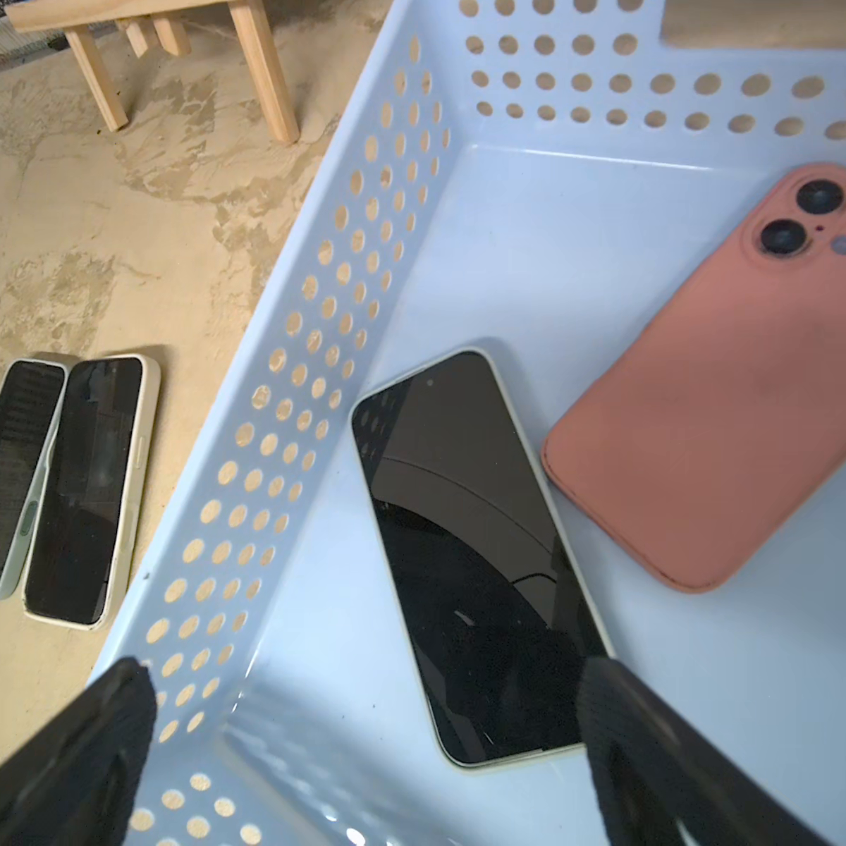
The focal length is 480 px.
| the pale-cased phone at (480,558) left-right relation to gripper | Right |
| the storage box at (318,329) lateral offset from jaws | 0.8 in left |
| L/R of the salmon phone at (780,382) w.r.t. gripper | Right |
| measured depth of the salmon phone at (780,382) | 6.6 in |
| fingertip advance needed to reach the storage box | 5.2 in |
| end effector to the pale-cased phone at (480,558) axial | 3.4 in |
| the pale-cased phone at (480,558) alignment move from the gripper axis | 1.8 in right / 1.8 in down |
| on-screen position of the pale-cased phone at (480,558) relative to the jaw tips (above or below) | Above |
